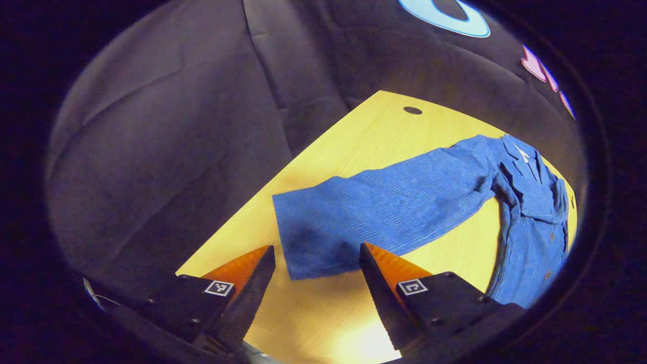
Give the depth of the yellow wooden table seen at (x=348, y=146) relative to the camera. I need it in mm. 336 mm
Using depth, how far is the surface at (x=330, y=153) from the yellow wooden table seen at (x=348, y=146)? I need it in mm. 41 mm
Find the distance between the surface at (x=233, y=281) and the camera. I need it in mm. 77 mm
Do you think the surface at (x=330, y=153) or the surface at (x=365, y=296) is closer to the camera? The surface at (x=365, y=296)
The surface at (x=398, y=302) is how far from the camera? I need it in mm. 62 mm
How much distance separates the camera from the surface at (x=425, y=243)? I need it in mm. 185 mm
